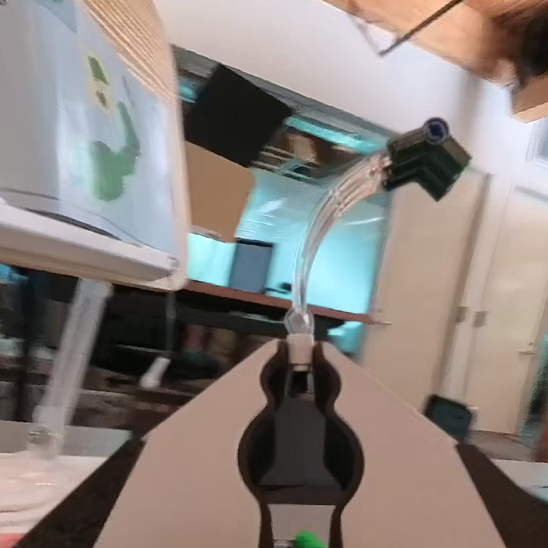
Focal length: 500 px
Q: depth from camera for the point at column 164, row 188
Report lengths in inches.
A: Approx. 17.0 inches.
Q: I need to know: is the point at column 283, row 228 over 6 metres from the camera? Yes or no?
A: No.
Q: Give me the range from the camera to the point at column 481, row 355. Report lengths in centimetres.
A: Approx. 485.4 centimetres.
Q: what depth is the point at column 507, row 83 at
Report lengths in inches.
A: Approx. 186.0 inches.
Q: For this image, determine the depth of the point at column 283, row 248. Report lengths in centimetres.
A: Approx. 419.8 centimetres.
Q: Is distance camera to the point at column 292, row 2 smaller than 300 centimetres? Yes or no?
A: No.
